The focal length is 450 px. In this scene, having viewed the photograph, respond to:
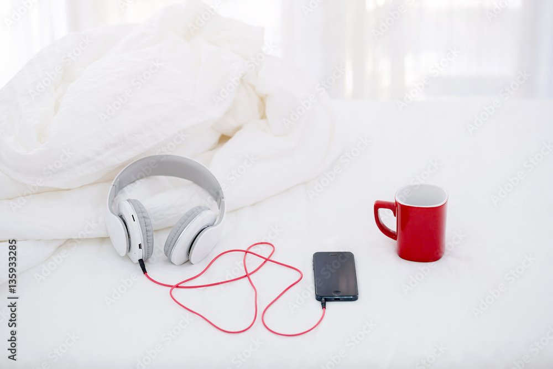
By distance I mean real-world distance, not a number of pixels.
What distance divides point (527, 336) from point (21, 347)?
74cm

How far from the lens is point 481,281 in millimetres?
759

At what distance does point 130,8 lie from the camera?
7.58ft

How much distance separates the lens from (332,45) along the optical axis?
237 centimetres

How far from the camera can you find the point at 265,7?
2.31 metres

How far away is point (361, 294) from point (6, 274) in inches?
24.1

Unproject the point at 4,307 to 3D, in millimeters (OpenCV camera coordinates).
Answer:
(-443, 201, 729)

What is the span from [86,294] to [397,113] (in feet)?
3.65

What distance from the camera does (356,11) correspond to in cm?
229

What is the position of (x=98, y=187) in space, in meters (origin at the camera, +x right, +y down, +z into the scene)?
(-0.38, 0.01, 0.95)

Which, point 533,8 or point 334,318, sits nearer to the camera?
point 334,318

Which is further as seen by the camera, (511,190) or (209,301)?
(511,190)

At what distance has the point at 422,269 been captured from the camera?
2.62 ft

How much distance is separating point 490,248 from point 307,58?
1.76 m

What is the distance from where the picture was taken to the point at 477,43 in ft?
7.64

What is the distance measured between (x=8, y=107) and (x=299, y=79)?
689 mm

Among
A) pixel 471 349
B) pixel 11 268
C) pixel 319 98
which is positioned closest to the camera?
pixel 471 349

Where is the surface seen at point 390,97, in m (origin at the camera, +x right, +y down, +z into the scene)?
(0.62, -0.48, 2.46)

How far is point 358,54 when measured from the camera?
239 centimetres

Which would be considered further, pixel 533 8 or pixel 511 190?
pixel 533 8

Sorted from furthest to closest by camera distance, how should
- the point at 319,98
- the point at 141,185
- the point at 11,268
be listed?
the point at 319,98 > the point at 141,185 > the point at 11,268

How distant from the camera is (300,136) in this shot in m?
1.15

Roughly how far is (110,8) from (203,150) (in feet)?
5.29
